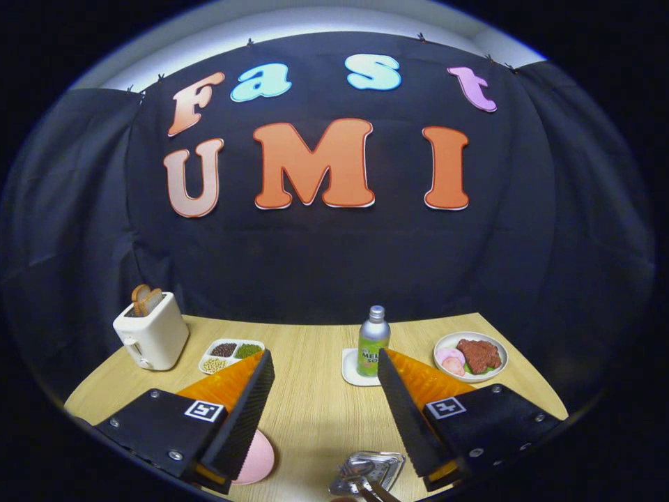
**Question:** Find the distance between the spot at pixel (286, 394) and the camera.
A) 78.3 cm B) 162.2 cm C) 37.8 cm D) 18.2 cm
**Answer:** C

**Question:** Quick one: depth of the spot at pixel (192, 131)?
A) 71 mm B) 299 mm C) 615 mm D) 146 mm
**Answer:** C

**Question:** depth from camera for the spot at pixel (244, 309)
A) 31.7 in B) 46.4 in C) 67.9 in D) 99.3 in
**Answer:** A

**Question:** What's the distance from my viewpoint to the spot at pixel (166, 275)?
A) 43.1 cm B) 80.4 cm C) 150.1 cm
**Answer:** B

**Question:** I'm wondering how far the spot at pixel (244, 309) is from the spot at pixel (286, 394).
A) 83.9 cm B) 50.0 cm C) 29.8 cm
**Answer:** B

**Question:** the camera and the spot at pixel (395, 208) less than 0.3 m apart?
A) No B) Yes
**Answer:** A

